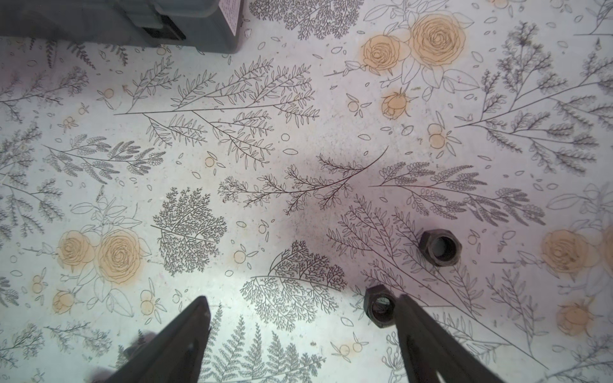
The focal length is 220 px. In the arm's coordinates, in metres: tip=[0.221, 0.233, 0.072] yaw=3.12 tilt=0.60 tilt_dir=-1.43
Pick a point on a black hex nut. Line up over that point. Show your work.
Black hex nut: pixel (439, 244)
Going straight down, the gripper lands at: (310, 271)
Error right in the image ≈ 0.088 m
Error up in the image ≈ 0.020 m
Image right, in the arm's axes = (cos(yaw), sin(yaw)) = (cos(3.12), sin(3.12)) = (-1.000, 0.022)
Image up, in the arm's axes = (-sin(yaw), cos(yaw)) = (-0.022, -1.000)
Move = error right × image right + error up × image up = 0.088 × (-1.000, 0.022) + 0.020 × (-0.022, -1.000) = (-0.088, -0.018) m
Goal = tip + move = (0.221, 0.233) + (-0.088, -0.018) = (0.133, 0.215) m
Distance to move = √((-0.088)² + (-0.018)²) = 0.090 m
Lined up to begin with (within 0.02 m)? 0.090 ≥ 0.02, so no
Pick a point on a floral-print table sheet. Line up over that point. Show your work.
Floral-print table sheet: pixel (252, 178)
Going straight down, the gripper lands at: (310, 271)
Error right in the image ≈ -0.043 m
Error up in the image ≈ 0.064 m
Image right, in the arm's axes = (cos(yaw), sin(yaw)) = (cos(3.12), sin(3.12)) = (-1.000, 0.022)
Image up, in the arm's axes = (-sin(yaw), cos(yaw)) = (-0.022, -1.000)
Move = error right × image right + error up × image up = -0.043 × (-1.000, 0.022) + 0.064 × (-0.022, -1.000) = (0.042, -0.065) m
Goal = tip + move = (0.221, 0.233) + (0.042, -0.065) = (0.263, 0.168) m
Distance to move = √(0.042² + (-0.065)²) = 0.077 m
Lined up to begin with (within 0.02 m)? 0.077 ≥ 0.02, so no
